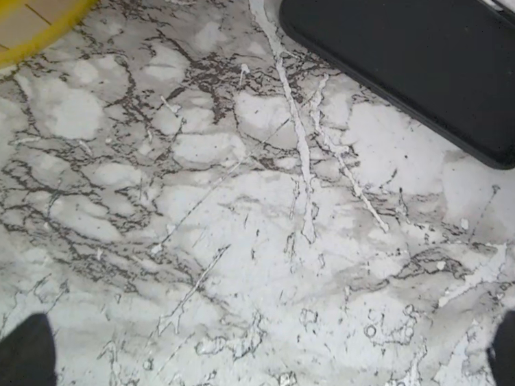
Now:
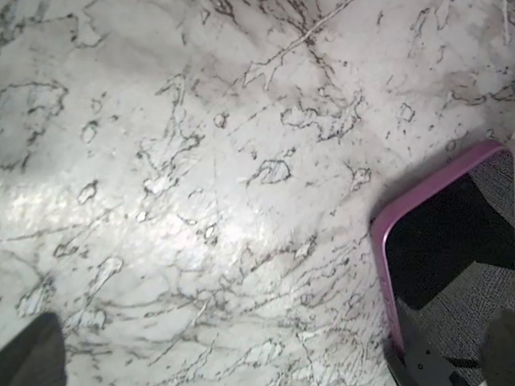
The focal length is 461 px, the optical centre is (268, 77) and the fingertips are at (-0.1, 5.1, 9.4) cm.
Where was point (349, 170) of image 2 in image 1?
[272, 377]
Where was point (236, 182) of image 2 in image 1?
out of view
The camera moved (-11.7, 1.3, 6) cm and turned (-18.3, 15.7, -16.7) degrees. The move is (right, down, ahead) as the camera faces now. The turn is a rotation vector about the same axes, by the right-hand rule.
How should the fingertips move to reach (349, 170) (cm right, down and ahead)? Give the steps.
Same point in image 1: (272, 377)
Lens distortion: small
Corrected for the turn = (272, 377) rotated by (18.3, -15.7, 16.7) degrees = (91, 182)
Shift in x = 91 - 349 = -258 px
Pixels from centre = 91 - 268 = -177 px
Depth = (focal length · move right - pixels from centre · move ahead) / shift = (461 · (-11.7) - (-177) · 6) / (-258) = (-5393.7 - (-1062)) / (-258) = -4331.7 / (-258) = 16.8 cm
Right of the camera ≈ 2.9 cm
Down from the camera ≈ 3.2 cm
From the fingertips = (right, down, depth) - fingertips = (2.9, 3.2, 16.8) - (-0.1, 5.1, 9.4) = (3.0, -1.9, 7.4) cm
Is that point where the fingertips would close? no
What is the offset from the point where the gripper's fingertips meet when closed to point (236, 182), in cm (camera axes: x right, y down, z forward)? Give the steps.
Same point in image 1: out of view, so can't triangulate
Depth by eye ≈ 15.0 cm
Right of the camera ≈ -1.1 cm
Down from the camera ≈ 3.2 cm
From the fingertips = (right, down, depth) - fingertips = (-1.1, 3.2, 15.0) - (-0.1, 5.1, 9.4) = (-1.0, -1.9, 5.6) cm
Is that point where the fingertips would close? no
